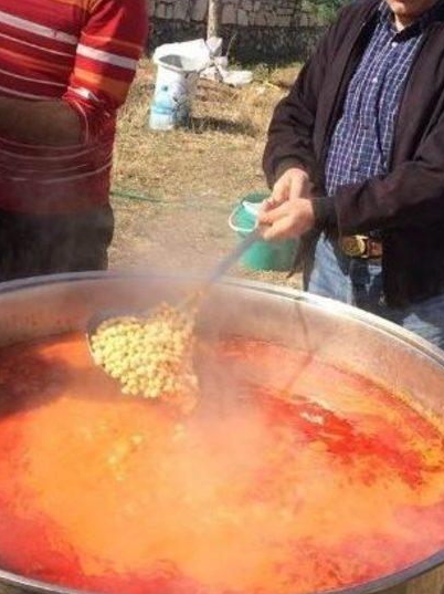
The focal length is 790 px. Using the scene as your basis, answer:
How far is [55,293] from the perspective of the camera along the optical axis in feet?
6.92

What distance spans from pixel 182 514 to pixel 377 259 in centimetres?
103

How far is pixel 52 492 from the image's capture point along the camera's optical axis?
63.8 inches

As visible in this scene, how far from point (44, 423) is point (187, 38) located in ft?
43.4

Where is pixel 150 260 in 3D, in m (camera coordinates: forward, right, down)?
(5.27, -0.47, -0.24)

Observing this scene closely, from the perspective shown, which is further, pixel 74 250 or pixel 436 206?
pixel 74 250

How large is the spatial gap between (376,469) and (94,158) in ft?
4.31

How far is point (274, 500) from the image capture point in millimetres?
1651

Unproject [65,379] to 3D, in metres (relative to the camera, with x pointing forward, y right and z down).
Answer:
(2.04, -0.40, 0.21)

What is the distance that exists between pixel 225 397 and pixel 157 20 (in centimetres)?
1251

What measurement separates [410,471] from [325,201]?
69 cm

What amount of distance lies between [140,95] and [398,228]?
25.8 feet

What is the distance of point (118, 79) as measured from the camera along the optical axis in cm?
228

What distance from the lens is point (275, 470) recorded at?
1.76m

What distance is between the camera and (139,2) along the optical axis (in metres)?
2.30

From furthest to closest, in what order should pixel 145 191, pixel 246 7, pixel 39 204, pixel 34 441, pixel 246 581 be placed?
pixel 246 7 > pixel 145 191 > pixel 39 204 > pixel 34 441 > pixel 246 581

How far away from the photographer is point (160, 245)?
581cm

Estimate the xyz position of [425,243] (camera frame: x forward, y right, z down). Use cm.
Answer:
(220, 57, -15)

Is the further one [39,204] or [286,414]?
[39,204]

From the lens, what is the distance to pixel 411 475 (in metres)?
1.79

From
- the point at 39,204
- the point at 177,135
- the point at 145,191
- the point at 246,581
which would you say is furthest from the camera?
the point at 177,135

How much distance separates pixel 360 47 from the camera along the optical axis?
232cm

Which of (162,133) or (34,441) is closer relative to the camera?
(34,441)
